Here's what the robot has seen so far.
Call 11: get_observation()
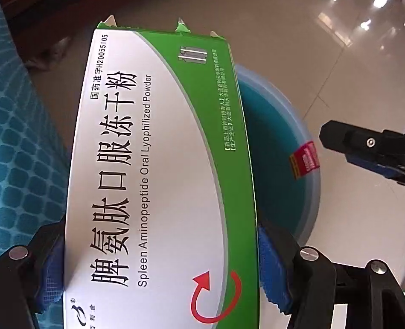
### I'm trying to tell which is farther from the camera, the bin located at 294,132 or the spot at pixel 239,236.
Measured from the camera, the farther of the bin located at 294,132 and the spot at pixel 239,236 is the bin located at 294,132.

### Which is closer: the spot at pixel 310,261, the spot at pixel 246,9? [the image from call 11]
Of the spot at pixel 246,9 and the spot at pixel 310,261, the one nearer the lens is the spot at pixel 310,261.

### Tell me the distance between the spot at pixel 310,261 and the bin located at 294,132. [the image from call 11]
Going straight from the spot at pixel 310,261 to the bin located at 294,132 covers 219 mm.

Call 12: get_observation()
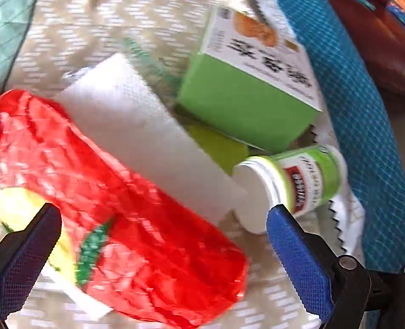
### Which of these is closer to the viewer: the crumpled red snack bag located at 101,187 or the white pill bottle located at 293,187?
The nearer to the camera, of the crumpled red snack bag located at 101,187 and the white pill bottle located at 293,187, is the crumpled red snack bag.

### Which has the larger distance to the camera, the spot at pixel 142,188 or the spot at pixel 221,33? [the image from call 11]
Of the spot at pixel 142,188 and the spot at pixel 221,33, the camera is farther from the spot at pixel 221,33.

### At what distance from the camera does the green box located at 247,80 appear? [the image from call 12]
The camera sees the green box located at 247,80 at a depth of 164 mm.

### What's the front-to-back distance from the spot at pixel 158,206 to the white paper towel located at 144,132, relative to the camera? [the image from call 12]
With the spot at pixel 158,206 set to zero depth, the white paper towel located at 144,132 sits at 29 mm.

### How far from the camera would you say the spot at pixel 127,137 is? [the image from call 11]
Seen from the camera, the spot at pixel 127,137 lies at a depth of 108 mm.

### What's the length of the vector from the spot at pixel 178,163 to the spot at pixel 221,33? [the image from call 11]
The direct distance between the spot at pixel 178,163 and the spot at pixel 221,33 works out to 892 mm.

